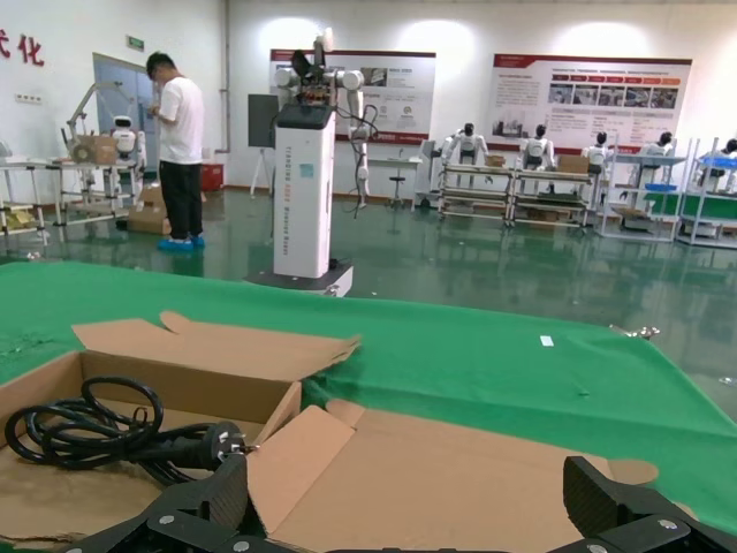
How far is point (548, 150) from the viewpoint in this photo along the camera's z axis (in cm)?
567.2

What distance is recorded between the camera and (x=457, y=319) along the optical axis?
0.770 meters

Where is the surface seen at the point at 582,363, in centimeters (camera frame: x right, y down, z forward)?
(29.8, 11.9, 63.4)

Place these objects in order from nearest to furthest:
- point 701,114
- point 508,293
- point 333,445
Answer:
1. point 333,445
2. point 508,293
3. point 701,114

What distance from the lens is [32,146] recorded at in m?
4.691

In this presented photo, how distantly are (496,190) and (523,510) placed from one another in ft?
19.610

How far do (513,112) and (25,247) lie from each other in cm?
579.8

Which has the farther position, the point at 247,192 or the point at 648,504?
the point at 247,192

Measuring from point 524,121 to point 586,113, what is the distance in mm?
790

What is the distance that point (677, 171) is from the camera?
18.135 ft

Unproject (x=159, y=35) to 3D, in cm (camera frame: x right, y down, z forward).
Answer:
(-282.7, -326.3, 596.6)

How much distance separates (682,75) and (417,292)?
16.189ft

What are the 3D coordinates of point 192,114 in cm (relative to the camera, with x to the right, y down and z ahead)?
(-147.4, -136.3, 371.2)

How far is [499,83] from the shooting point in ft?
19.905

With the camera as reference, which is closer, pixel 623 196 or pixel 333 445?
pixel 333 445

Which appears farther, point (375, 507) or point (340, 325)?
point (340, 325)

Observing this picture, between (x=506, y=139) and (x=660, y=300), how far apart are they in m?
3.479

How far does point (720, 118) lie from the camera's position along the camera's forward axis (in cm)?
556.7

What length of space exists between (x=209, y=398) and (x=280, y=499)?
19.0 cm

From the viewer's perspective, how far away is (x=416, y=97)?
246.32 inches

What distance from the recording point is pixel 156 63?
3.630m

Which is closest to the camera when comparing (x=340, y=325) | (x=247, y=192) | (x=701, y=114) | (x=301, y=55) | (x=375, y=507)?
(x=375, y=507)

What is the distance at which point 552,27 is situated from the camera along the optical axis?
5774 mm
